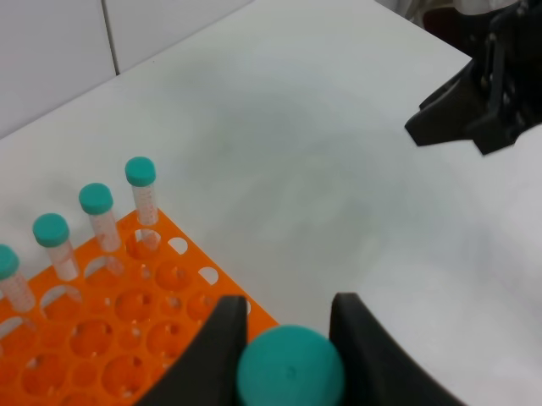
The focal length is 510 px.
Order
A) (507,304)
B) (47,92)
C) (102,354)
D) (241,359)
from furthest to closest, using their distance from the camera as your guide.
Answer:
1. (47,92)
2. (507,304)
3. (102,354)
4. (241,359)

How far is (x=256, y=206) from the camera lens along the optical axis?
489mm

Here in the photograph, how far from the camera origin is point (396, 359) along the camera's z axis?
0.091 metres

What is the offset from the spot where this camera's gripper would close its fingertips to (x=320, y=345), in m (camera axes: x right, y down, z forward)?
(0.006, -0.002, -0.021)

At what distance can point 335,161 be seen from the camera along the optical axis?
1.747ft

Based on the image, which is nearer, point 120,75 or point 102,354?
point 102,354

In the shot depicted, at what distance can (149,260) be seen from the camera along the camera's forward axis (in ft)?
1.301

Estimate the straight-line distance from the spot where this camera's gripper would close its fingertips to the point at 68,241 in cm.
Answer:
25.0

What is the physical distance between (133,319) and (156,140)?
21.6cm

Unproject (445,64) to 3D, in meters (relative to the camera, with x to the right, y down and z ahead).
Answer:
(0.213, -0.176, 0.647)

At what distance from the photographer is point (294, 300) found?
43.8 cm

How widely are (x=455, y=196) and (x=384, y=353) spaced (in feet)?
1.513

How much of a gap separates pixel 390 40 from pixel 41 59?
41.5 cm

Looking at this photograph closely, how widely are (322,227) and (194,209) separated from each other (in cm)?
12.1

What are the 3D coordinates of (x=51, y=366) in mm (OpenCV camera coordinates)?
(-150, 108, 348)

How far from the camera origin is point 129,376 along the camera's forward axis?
350 mm

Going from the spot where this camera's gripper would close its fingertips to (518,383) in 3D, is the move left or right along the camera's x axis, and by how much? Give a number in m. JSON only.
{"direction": "right", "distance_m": 0.193}

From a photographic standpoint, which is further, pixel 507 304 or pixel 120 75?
pixel 120 75

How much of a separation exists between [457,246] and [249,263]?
7.81 inches

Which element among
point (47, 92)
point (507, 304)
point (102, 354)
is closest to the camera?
point (102, 354)

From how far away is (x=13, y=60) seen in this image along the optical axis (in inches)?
18.38

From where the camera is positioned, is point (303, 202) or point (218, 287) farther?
point (303, 202)

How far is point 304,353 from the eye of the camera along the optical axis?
101mm

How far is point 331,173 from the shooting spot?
1.714ft

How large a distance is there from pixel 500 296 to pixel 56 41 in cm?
46.9

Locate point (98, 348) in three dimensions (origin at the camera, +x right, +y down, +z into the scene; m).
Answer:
(-0.123, 0.099, 0.360)

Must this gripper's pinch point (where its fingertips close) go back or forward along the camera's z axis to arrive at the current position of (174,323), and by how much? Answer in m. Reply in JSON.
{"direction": "forward", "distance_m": 0.247}
